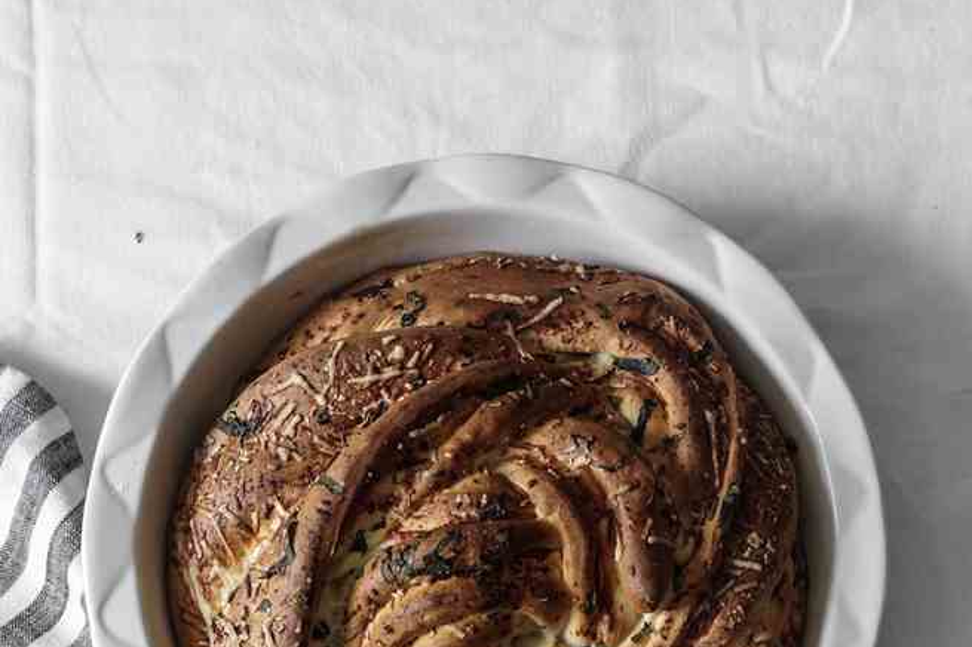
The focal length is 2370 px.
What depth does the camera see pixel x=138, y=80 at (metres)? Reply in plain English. About 0.946 meters from the camera.
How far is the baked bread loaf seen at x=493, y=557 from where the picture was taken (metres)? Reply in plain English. That's 0.813 meters.
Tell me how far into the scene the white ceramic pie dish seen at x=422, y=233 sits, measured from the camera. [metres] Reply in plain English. 0.880 meters, roughly.
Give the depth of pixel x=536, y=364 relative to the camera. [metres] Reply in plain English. Its depth is about 0.839 meters.
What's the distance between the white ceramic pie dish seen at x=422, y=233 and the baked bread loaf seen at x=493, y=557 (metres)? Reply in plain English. Just about 0.140 meters.
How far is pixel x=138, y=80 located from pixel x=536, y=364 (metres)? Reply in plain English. roughly 0.227 meters
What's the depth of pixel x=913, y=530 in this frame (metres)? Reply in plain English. I'd estimate 0.931 meters.
